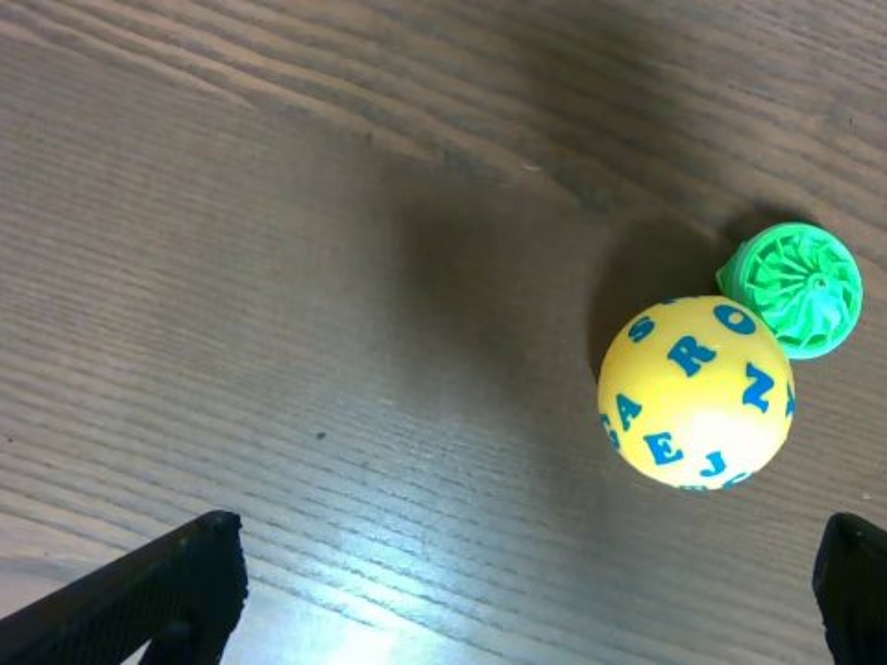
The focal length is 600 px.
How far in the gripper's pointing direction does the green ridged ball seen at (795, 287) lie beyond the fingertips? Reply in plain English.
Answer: In the pointing direction, the distance still to close between the jaws and the green ridged ball seen at (795, 287) is 13.4 cm.
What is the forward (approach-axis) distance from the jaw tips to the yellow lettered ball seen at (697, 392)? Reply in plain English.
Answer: The gripper's remaining advance to be level with the yellow lettered ball seen at (697, 392) is 8.3 cm.
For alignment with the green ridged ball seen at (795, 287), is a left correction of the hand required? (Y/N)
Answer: N
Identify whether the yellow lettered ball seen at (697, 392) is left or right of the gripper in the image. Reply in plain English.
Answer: The yellow lettered ball seen at (697, 392) is positioned to the gripper's right.
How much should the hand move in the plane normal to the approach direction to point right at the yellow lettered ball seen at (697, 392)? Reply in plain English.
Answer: To center the yellow lettered ball seen at (697, 392) on the tool axis, the gripper moves 5.3 cm right and 2.3 cm down.
